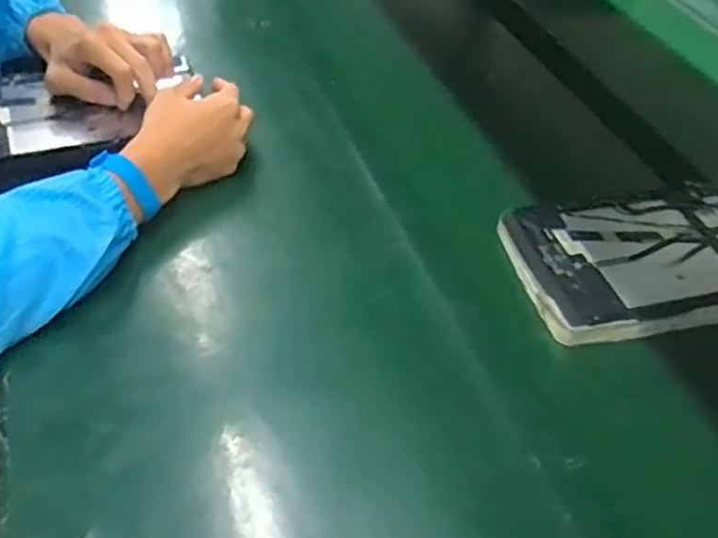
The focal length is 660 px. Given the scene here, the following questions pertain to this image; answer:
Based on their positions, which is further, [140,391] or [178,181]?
[178,181]

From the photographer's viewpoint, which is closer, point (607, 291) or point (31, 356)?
point (31, 356)

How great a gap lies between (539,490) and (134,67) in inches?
21.01

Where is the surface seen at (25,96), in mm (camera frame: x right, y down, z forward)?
(-349, -181, 698)

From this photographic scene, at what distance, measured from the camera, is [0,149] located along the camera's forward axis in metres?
0.635

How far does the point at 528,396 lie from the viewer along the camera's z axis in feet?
1.665

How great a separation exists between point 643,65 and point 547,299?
0.915 m

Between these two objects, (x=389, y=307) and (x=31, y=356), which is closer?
(x=31, y=356)

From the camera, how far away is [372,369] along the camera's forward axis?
1.715ft

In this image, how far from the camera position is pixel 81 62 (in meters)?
0.668

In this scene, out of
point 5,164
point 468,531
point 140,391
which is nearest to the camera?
point 468,531

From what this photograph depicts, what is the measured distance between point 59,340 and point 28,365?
3.0 cm

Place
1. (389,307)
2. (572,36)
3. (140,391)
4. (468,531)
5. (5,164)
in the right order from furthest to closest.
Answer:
1. (572,36)
2. (5,164)
3. (389,307)
4. (140,391)
5. (468,531)

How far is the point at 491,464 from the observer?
1.518 feet

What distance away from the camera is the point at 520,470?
461 millimetres

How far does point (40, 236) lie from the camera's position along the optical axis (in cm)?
50.5

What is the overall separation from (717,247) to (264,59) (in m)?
0.569

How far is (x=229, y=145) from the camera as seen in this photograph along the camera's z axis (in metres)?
0.644

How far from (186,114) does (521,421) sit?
405 millimetres

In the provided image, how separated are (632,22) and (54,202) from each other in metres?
1.172

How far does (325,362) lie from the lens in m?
0.525

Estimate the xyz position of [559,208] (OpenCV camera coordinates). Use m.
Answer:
(0.201, -0.061, 0.654)

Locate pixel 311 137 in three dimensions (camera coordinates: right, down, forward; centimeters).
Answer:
(-5.1, -14.3, 71.1)
